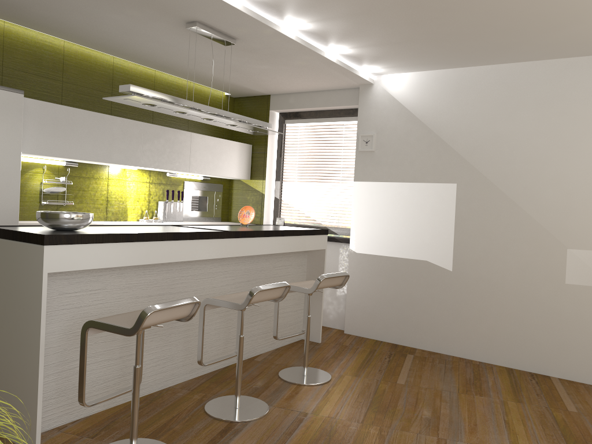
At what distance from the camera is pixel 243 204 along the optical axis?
644 cm

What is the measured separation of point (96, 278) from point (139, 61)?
272cm

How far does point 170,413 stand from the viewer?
3.23 meters

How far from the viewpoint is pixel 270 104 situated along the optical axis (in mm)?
6222

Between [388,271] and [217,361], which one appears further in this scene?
[388,271]

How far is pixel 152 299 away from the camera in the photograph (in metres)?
3.50

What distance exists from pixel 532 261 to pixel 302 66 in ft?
9.00

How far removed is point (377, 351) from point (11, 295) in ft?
10.7

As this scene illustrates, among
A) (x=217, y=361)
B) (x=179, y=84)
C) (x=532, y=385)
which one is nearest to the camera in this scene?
(x=217, y=361)

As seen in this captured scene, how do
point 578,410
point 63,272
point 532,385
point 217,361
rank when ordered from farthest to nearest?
point 532,385 > point 578,410 > point 217,361 > point 63,272

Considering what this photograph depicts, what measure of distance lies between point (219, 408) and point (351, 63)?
3361 mm

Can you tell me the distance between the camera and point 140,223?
5.04 metres

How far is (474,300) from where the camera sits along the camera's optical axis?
15.8ft

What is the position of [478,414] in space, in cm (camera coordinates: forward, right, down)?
(351, 125, 132)

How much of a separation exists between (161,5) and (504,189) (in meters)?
3.27

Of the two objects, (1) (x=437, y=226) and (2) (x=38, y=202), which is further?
(1) (x=437, y=226)

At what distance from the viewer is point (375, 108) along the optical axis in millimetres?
5359

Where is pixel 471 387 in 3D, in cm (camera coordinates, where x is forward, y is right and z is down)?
(406, 139, 131)

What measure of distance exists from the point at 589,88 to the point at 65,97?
14.9ft

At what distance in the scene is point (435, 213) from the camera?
16.4 feet

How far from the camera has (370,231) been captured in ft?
17.7

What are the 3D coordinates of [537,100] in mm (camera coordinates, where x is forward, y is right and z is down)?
(4518, 2132, -1067)

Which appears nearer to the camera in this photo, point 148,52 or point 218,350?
point 218,350
